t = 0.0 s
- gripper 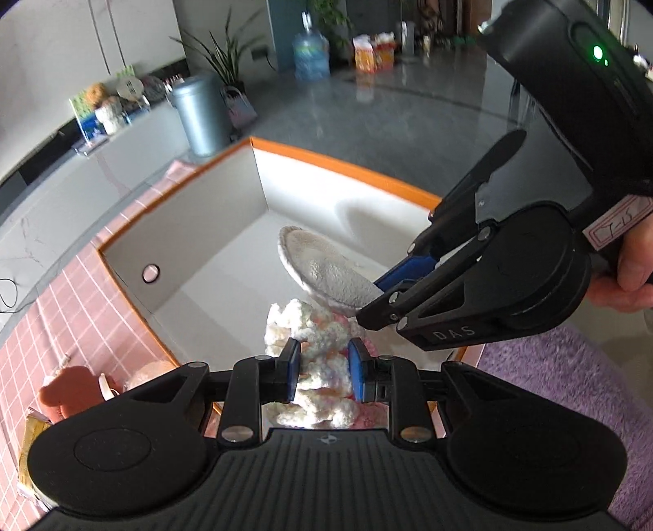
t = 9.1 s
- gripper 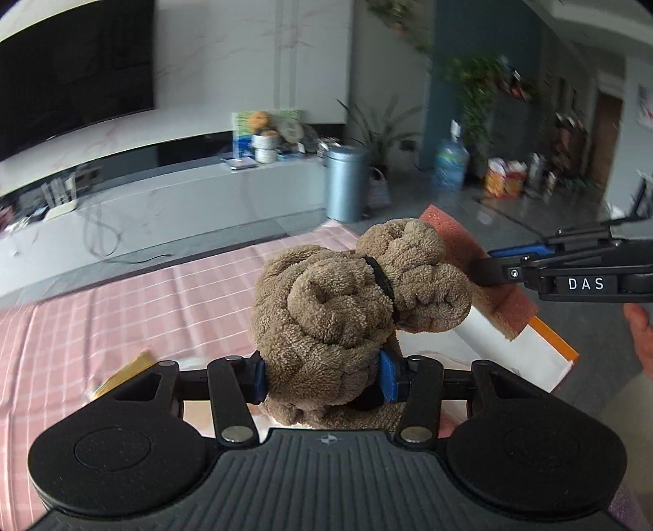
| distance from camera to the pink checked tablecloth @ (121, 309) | 0.43 m |
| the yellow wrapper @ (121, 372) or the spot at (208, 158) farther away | the spot at (208, 158) |
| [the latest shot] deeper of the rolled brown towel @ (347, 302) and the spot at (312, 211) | the spot at (312, 211) |
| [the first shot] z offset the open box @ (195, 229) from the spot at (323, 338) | 0.16 m |
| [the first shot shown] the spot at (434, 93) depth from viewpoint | 1.77 m |
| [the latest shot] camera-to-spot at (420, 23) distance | 1.63 m |
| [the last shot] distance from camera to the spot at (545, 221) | 2.02 m |
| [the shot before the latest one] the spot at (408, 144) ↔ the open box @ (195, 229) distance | 1.25 m |
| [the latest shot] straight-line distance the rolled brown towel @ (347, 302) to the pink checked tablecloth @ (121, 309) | 0.48 m |
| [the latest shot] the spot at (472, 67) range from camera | 1.93 m |
